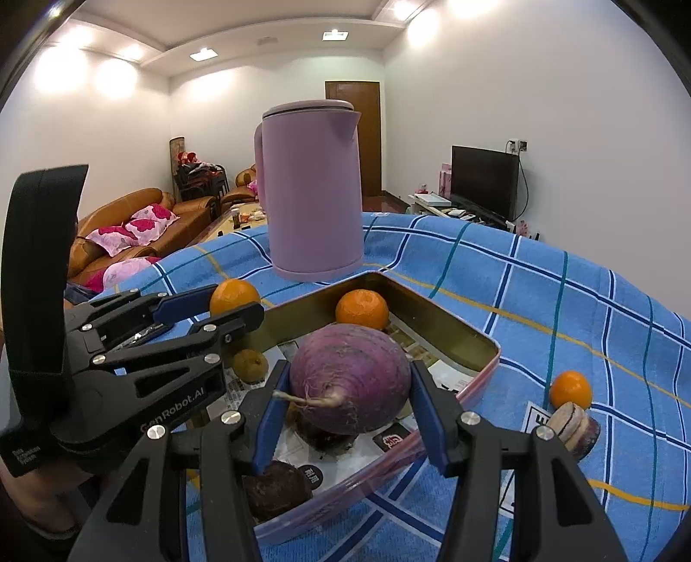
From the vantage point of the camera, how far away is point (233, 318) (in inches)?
5.66

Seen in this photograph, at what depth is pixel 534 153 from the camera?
1156 mm

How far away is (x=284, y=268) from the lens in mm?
348

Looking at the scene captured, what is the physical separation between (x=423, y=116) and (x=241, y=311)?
3164 millimetres

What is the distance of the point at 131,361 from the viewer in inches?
3.31

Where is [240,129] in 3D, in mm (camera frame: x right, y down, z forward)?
(-1676, -2610, 3277)

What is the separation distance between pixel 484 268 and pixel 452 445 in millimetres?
284

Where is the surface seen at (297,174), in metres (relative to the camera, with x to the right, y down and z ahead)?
(-0.058, -0.141, 0.277)

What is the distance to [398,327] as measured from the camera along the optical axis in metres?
0.250

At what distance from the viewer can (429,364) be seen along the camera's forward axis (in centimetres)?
21.1

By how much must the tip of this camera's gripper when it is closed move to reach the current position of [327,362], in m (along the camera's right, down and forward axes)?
(-0.009, -0.013, -0.034)

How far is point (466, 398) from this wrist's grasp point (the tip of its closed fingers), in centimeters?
7.4

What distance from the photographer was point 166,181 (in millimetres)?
3127

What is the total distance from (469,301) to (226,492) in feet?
0.979

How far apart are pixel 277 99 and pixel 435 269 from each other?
4.306 meters

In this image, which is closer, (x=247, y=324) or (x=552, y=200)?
(x=247, y=324)

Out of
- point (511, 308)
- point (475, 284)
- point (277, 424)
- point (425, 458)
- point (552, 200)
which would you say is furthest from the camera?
point (552, 200)

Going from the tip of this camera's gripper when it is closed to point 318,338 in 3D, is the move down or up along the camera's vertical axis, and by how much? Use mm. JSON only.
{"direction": "up", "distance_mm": 20}

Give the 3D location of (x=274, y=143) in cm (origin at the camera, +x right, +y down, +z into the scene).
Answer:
(-8.7, -18.2, 26.6)

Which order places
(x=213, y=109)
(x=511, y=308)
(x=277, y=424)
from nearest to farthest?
(x=277, y=424) → (x=511, y=308) → (x=213, y=109)

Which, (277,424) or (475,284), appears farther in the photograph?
(475,284)

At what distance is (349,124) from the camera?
257 millimetres

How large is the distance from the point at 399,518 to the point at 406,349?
144mm

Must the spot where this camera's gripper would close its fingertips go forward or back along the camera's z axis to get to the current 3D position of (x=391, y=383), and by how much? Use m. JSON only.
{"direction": "back", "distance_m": 0.035}

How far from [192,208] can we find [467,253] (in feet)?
10.942

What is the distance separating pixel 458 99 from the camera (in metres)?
1.721

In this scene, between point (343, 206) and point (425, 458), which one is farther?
point (343, 206)
